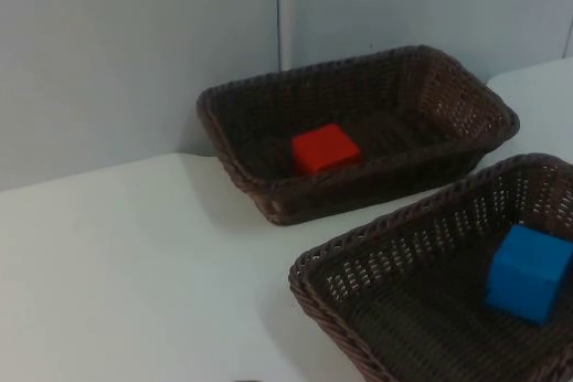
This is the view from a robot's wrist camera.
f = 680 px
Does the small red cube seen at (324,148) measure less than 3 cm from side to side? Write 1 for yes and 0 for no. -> 0
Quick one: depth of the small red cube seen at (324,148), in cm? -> around 64.2 cm
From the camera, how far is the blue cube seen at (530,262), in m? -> around 0.523 m
